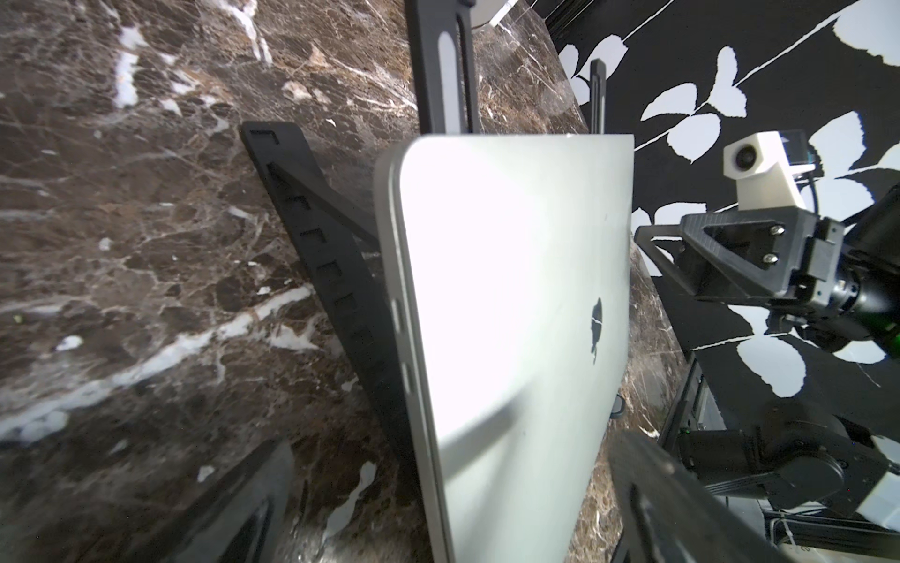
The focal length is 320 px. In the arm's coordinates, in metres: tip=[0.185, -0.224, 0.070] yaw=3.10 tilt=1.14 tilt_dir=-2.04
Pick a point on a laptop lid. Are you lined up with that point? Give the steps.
Laptop lid: pixel (504, 233)
Where the gripper would land if it went straight down: (442, 451)
Error right in the image: about -0.007 m (measured parallel to the ground, though from here the point appears right of the landing spot)
Error up in the image: about 0.053 m
Image right, in the arm's axes = (cos(yaw), sin(yaw)) = (cos(3.10), sin(3.10)) = (-0.999, 0.042)
Image up, in the arm's axes = (-sin(yaw), cos(yaw)) = (-0.042, -0.999)
Move = error right * image right + error up * image up = -0.007 * (-0.999, 0.042) + 0.053 * (-0.042, -0.999) = (0.005, -0.053) m
New position = tip + move = (0.185, -0.224) + (0.005, -0.053) = (0.190, -0.277) m
Distance to move = sqrt(0.005^2 + (-0.053)^2) = 0.053 m
Lined up (within 0.02 m)? 0.053 >= 0.02, so no
